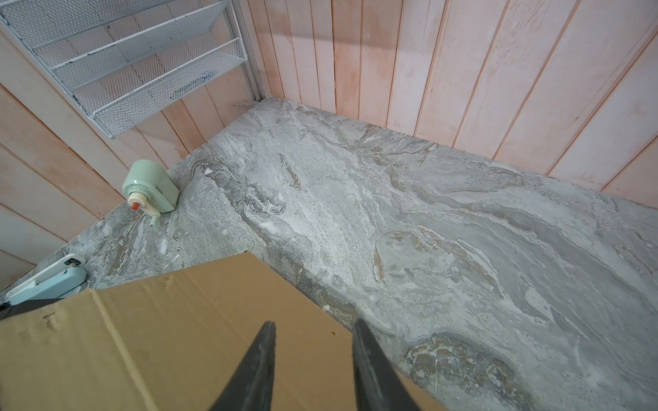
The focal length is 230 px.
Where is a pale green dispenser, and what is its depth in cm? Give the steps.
Pixel: (151, 191)
Endpoints: (132, 207), (166, 173)
Span in pixels = √((166 - 132)² + (207 - 173)²) = 48 px
Actual span ≈ 8.2 cm
Distance from the camera = focal length · actual span / span in pixels = 230 · 8.2 / 48 = 39.3 cm
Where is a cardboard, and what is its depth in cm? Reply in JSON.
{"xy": [145, 344], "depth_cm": 15.9}
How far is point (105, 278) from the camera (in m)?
0.39
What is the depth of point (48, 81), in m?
0.41
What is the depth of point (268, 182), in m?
0.47
